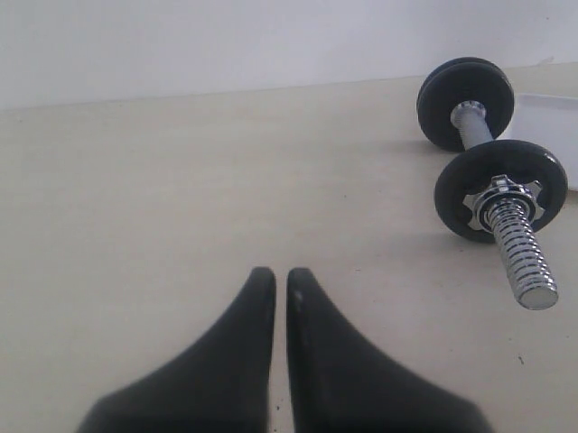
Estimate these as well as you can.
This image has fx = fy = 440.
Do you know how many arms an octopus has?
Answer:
Eight
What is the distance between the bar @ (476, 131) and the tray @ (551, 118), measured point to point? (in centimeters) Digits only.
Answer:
18.2
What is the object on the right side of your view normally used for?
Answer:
It is a dumbbell, normally used for strength training.
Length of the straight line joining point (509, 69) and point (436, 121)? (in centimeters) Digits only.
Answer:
29.0
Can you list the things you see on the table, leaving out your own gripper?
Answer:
A dumbbell and a flat white object
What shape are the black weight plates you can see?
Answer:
Round, like discs
